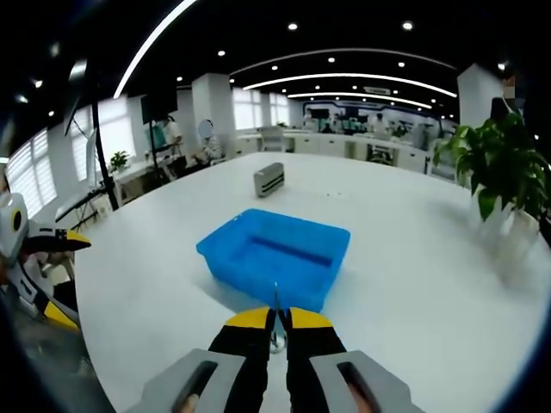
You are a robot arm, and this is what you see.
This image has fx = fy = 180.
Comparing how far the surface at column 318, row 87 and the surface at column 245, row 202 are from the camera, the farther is the surface at column 318, row 87.
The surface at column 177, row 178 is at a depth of 7.1 ft.
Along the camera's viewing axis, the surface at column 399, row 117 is 12.3 ft out.
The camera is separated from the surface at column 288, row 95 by 17.0 ft.
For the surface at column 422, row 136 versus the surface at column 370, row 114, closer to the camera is the surface at column 422, row 136.
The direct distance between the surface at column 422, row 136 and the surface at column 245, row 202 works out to 10.4 ft.
